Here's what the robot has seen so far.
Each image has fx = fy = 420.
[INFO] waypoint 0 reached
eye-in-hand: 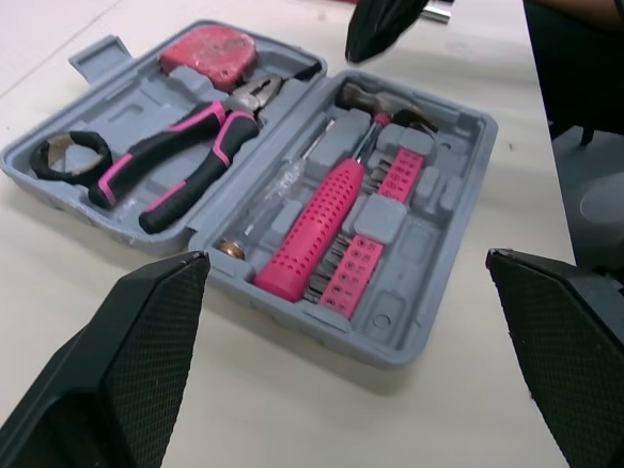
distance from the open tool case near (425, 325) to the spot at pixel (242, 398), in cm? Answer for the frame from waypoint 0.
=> 8.5
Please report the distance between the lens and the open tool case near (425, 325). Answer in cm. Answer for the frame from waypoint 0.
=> 18.5
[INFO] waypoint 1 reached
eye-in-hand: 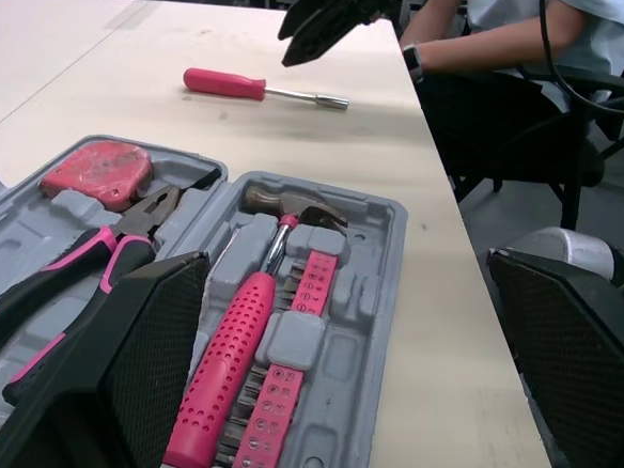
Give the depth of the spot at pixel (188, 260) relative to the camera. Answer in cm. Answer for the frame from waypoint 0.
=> 9.0
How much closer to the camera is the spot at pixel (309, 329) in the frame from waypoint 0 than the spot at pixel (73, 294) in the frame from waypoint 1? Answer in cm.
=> 3.4
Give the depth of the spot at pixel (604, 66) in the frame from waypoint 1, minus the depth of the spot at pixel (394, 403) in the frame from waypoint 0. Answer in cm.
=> 63.6
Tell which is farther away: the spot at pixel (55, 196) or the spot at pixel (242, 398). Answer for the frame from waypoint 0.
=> spot at pixel (55, 196)
